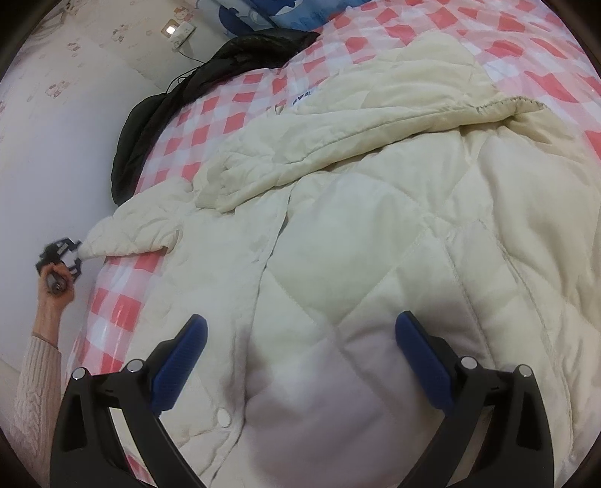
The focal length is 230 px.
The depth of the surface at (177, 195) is 348 mm.
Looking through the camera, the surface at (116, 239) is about 343 mm away.
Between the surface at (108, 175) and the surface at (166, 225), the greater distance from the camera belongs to the surface at (108, 175).
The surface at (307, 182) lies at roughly 176 mm from the camera.
